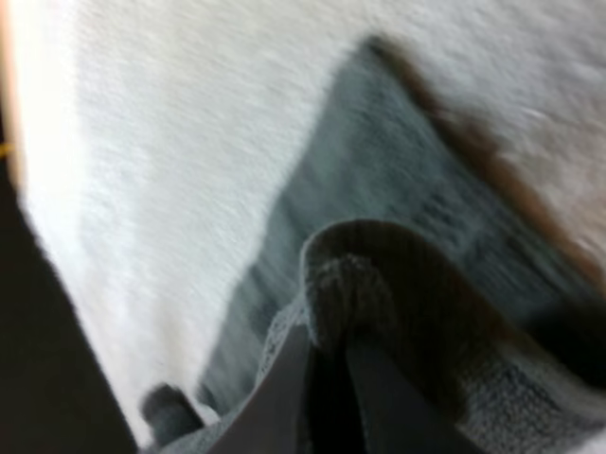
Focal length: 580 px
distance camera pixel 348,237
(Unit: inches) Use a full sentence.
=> The depth of pixel 348,237 is 4.9 inches.
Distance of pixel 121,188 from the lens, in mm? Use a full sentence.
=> From the lens, pixel 121,188 is about 381 millimetres away.
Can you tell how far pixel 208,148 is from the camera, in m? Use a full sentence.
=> Pixel 208,148 sits 0.265 metres from the camera.
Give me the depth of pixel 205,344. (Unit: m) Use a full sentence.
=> The camera sees pixel 205,344 at a depth of 0.350 metres.
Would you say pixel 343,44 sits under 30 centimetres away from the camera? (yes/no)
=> yes
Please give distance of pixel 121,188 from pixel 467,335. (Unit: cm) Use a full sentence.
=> Pixel 467,335 lies at a distance from pixel 121,188 of about 30.0 centimetres.
